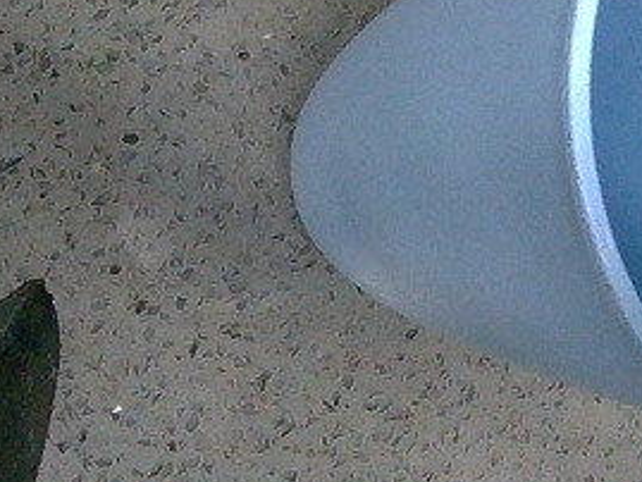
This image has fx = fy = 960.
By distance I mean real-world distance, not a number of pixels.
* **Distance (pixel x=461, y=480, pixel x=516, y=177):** 12.2 cm.
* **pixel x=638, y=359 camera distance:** 9.7 cm.
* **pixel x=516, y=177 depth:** 10.3 cm.
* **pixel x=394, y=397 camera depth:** 20.2 cm.
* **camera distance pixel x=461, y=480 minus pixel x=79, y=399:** 3.6 cm.
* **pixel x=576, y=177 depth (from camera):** 9.3 cm.
